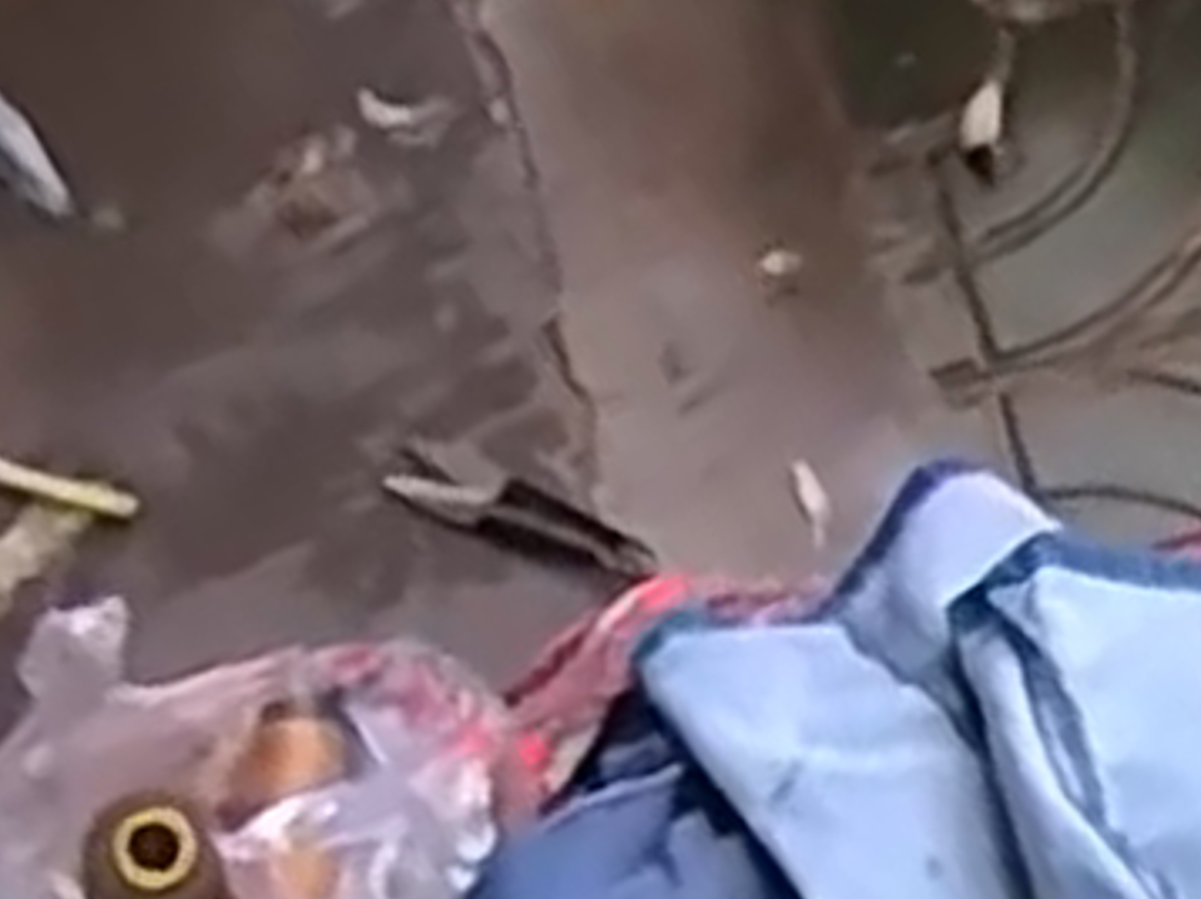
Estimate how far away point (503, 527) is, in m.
0.917
